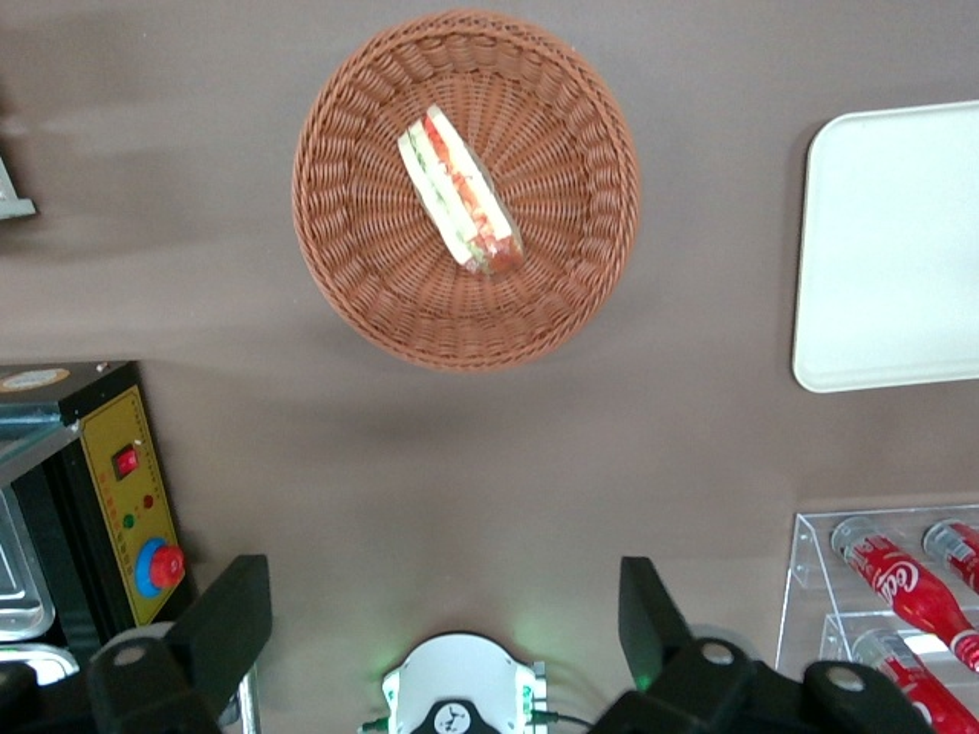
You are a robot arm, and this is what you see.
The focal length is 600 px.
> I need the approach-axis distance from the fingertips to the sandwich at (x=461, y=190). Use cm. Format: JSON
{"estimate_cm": 32.3}
